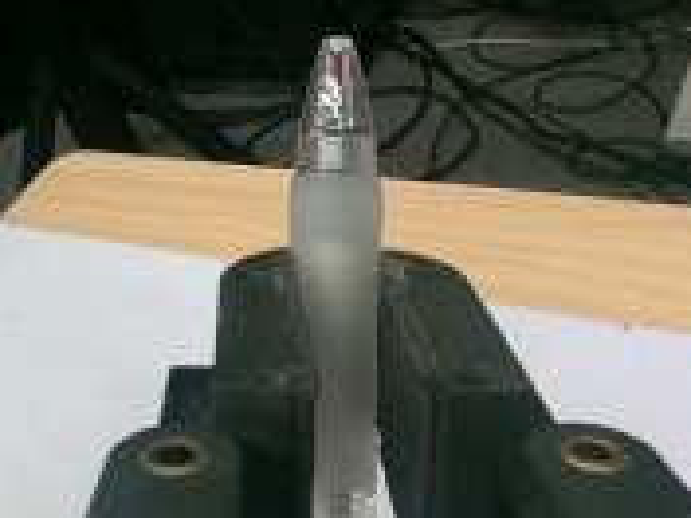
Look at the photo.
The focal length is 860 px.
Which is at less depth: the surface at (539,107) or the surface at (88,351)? Measured from the camera, the closer of the surface at (539,107) and the surface at (88,351) is the surface at (88,351).
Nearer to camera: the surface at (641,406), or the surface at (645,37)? Of the two, the surface at (641,406) and the surface at (645,37), the one nearest the camera is the surface at (641,406).
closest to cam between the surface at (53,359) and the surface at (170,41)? Of the surface at (53,359) and the surface at (170,41), the shallower in depth is the surface at (53,359).
